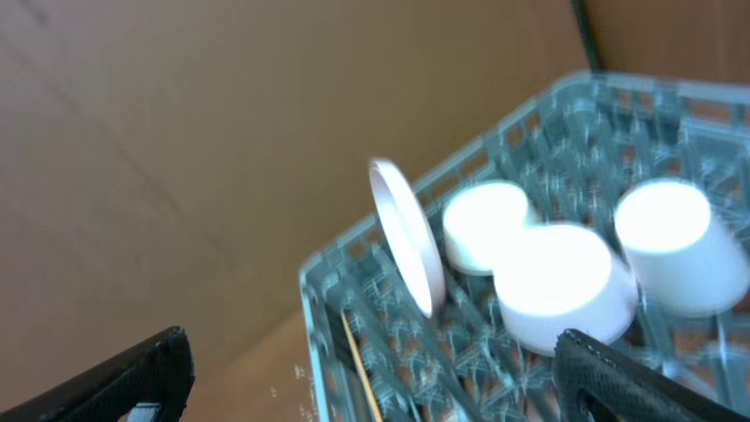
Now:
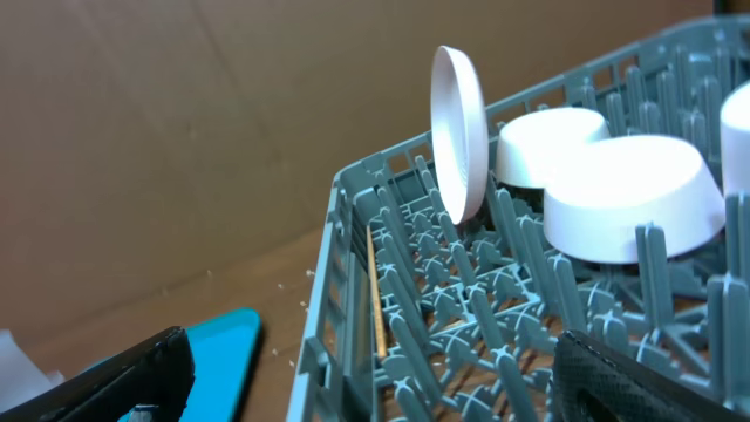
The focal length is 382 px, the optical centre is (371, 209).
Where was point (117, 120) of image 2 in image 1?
[60, 271]
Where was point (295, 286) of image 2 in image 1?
[288, 392]
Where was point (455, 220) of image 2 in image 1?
[426, 314]
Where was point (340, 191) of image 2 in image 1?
[310, 296]
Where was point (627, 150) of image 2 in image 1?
[553, 245]
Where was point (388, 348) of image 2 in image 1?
out of view
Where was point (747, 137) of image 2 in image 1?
[637, 250]
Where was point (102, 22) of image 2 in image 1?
[22, 183]
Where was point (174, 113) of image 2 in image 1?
[120, 249]
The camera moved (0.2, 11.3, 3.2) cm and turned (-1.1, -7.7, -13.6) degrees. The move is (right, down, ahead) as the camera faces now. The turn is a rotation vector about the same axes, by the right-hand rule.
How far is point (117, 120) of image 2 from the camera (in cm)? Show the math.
Same point in image 1: (60, 271)
Lens distortion: small
Corrected for the turn = (60, 271) rotated by (1.1, 7.7, 13.6) degrees = (133, 196)
Parallax in y = 196 - 120 = 76 px
Pixels from centre = 196 - 209 = -13 px
Depth = (focal length * move down - pixels from centre * move ahead) / parallax = (382 * 11.3 - (-13) * 3.2) / 76 = (4316.6 - (-41.6)) / 76 = 4358.2 / 76 = 57.3 cm
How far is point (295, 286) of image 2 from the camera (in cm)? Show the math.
Same point in image 1: (288, 392)
Lens distortion: small
Corrected for the turn = (288, 392) rotated by (1.1, 7.7, 13.6) degrees = (302, 361)
Parallax in y = 361 - 286 = 75 px
Pixels from centre = 361 - 209 = 152 px
Depth = (focal length * move down - pixels from centre * move ahead) / parallax = (382 * 11.3 - 152 * 3.2) / 75 = (4316.6 - 486.4) / 75 = 3830.2 / 75 = 51.1 cm
